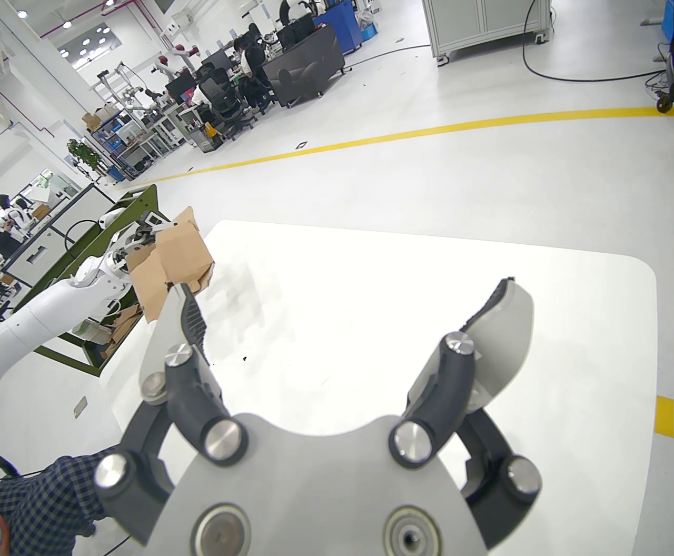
- How far apart are the spot at pixel (291, 128) and the carton at (176, 258) in real space, point to point?
- about 3.16 metres
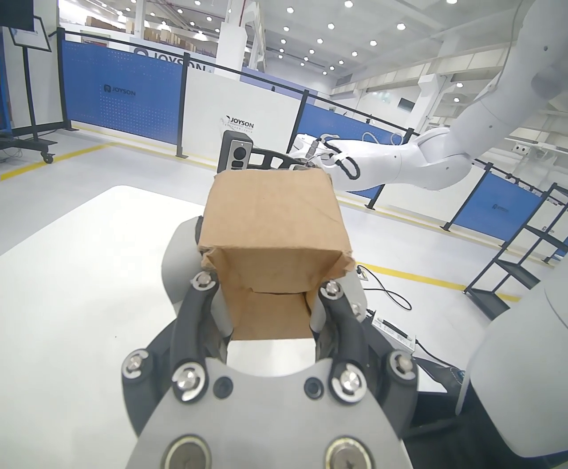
- How far apart are the carton at (270, 221) and the spot at pixel (42, 268) in real space, point to point?
- about 0.39 metres
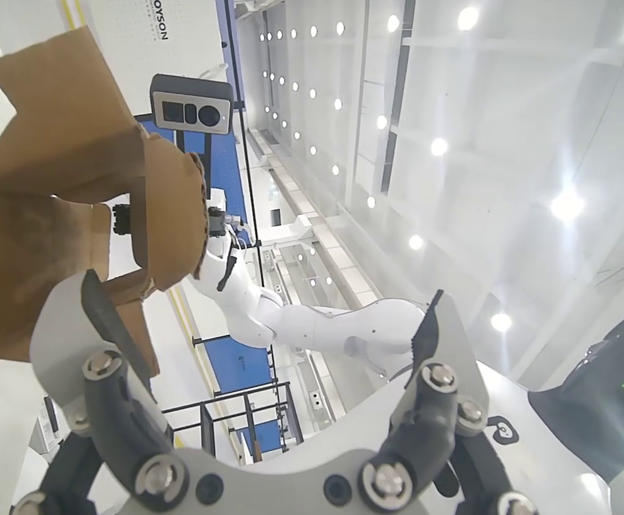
- How far apart are the spot at pixel (481, 239) and the spot at pixel (180, 303) in real space, point to point?
- about 4.34 metres
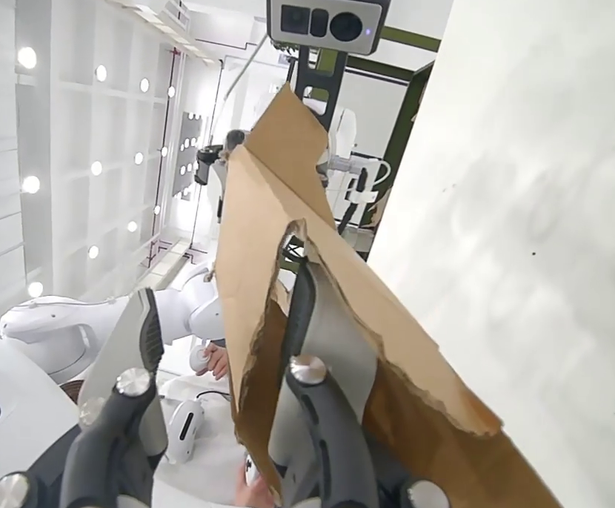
- How far apart are the spot at pixel (575, 261) and the spot at pixel (396, 273) in real space, point to point?
- about 0.31 metres
